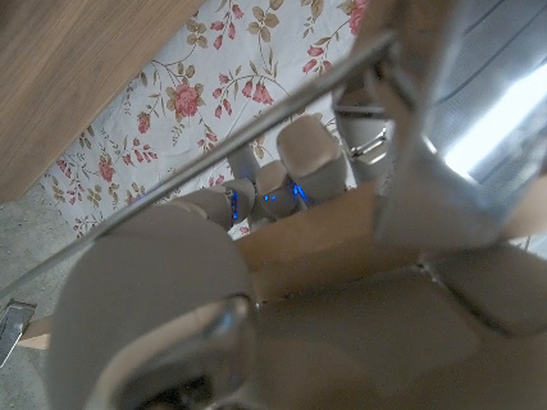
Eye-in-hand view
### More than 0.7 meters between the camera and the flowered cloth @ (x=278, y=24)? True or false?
false

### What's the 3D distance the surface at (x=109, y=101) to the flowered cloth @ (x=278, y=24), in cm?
That's roughly 38.0 centimeters.

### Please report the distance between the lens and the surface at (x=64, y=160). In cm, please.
Its depth is about 72.9 centimeters.

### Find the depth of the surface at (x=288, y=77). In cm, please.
That's 45.1 centimeters.

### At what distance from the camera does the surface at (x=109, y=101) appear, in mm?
Looks like 584 millimeters.

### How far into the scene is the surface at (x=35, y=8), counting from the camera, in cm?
It's about 32.8 centimeters away.

